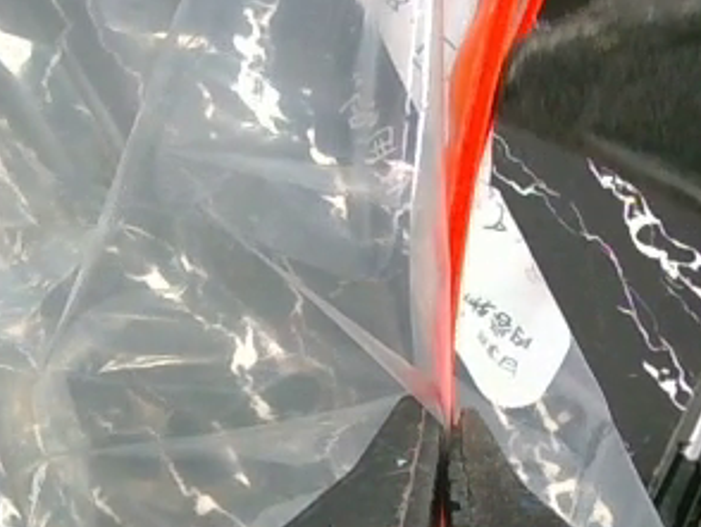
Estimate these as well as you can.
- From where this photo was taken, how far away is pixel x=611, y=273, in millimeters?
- Around 472mm.
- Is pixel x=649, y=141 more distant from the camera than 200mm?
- No.
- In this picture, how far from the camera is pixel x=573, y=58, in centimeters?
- Looks like 11cm.
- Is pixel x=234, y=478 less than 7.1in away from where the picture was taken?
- No.
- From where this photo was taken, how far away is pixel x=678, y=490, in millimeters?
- Approximately 449mm.
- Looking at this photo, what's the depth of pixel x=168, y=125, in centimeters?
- I'd say 37cm.
